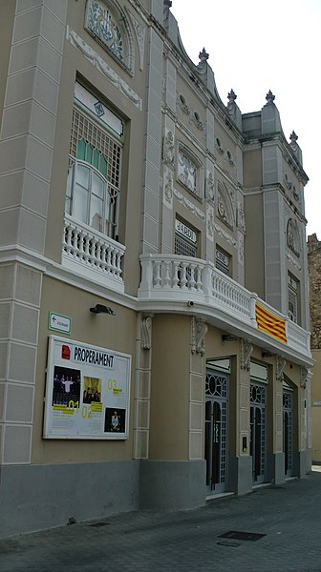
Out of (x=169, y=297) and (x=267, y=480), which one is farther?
(x=267, y=480)

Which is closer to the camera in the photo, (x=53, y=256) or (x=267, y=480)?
(x=53, y=256)

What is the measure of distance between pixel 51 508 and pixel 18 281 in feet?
11.8

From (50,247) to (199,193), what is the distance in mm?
8247

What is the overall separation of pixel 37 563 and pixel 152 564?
4.63 feet

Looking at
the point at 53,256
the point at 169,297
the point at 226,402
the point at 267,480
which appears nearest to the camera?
the point at 53,256

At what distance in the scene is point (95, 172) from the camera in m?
12.2

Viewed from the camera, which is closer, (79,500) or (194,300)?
(79,500)

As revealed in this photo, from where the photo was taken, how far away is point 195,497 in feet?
40.2

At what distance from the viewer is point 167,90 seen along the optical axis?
16.2 meters

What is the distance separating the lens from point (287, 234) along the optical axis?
23047 millimetres

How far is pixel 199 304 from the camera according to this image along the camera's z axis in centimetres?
1262

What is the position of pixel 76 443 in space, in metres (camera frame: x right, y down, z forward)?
(-1.44, 2.73, 10.45)

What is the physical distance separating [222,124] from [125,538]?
47.6 feet

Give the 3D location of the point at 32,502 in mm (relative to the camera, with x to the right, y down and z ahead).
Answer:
(-1938, 3278, 9133)

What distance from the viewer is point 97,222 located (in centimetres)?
1226

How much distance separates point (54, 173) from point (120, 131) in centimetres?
320

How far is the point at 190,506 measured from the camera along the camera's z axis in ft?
39.5

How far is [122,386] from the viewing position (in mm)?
11945

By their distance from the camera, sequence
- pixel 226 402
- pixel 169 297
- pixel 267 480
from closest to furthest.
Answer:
pixel 169 297, pixel 226 402, pixel 267 480

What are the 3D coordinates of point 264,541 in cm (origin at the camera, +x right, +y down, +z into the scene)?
(158, 390, 921)

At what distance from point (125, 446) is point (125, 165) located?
591 centimetres

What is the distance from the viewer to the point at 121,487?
37.8 ft
